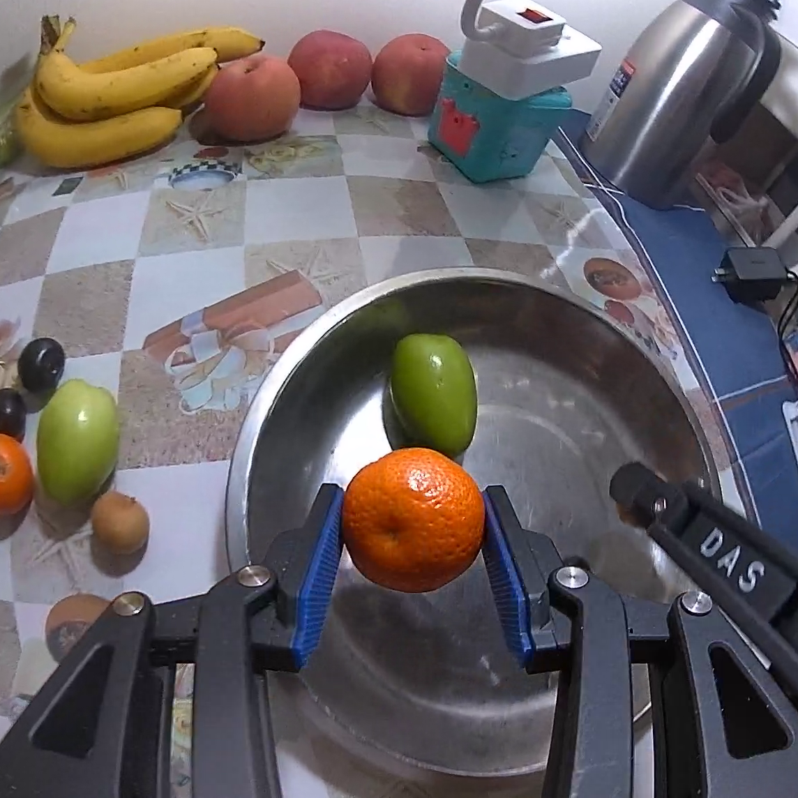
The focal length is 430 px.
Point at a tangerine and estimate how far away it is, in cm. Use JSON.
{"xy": [414, 530], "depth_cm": 9.5}
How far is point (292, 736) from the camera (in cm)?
12.2
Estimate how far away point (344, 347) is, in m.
0.180
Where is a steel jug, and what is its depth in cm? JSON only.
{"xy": [679, 101], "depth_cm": 26.6}
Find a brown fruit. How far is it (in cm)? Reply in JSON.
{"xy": [121, 523], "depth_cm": 12.9}
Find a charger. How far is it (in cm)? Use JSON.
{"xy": [749, 272], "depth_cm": 29.5}
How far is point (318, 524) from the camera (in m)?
0.095
